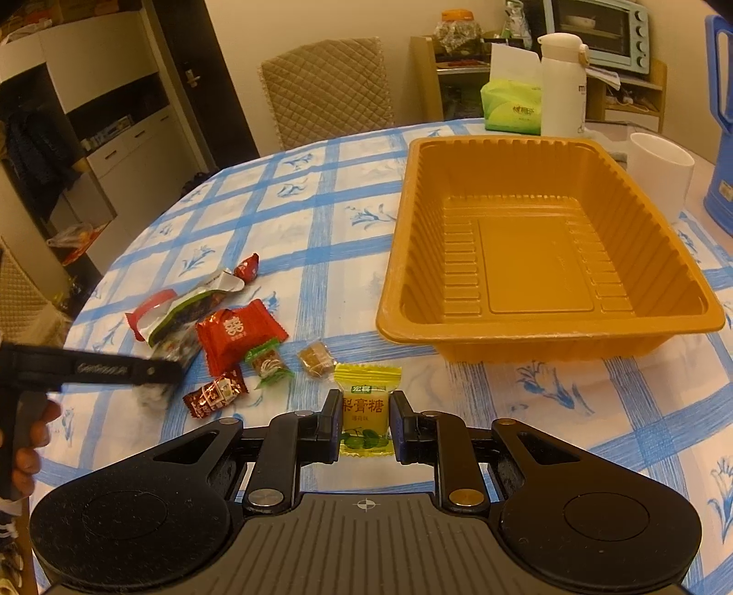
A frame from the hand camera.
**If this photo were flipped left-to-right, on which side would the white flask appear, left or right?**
left

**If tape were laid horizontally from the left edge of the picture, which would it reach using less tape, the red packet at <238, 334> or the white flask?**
the red packet

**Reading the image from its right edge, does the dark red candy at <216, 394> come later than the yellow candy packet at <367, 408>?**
yes

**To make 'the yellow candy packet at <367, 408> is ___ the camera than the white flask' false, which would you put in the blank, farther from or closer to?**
farther from

